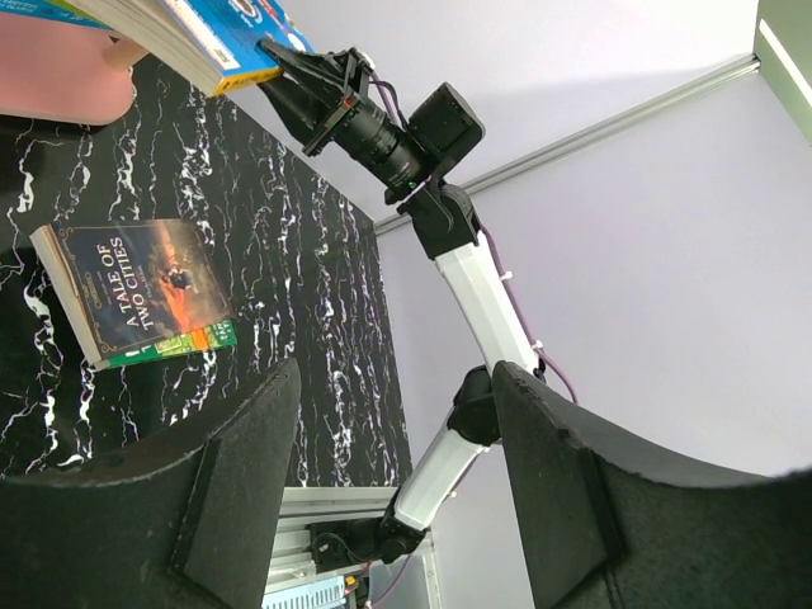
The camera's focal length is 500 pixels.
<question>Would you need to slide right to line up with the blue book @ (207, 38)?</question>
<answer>No.</answer>
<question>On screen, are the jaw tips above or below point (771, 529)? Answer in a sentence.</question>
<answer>In the picture, the jaw tips are above point (771, 529).</answer>
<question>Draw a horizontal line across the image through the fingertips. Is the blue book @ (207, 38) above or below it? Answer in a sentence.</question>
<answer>The blue book @ (207, 38) appears above the fingertips in the image.</answer>
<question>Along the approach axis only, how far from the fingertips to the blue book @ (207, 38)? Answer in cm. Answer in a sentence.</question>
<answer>Moving straight along its axis, the tool tip reaches the level of the blue book @ (207, 38) after 28.7 centimeters.</answer>
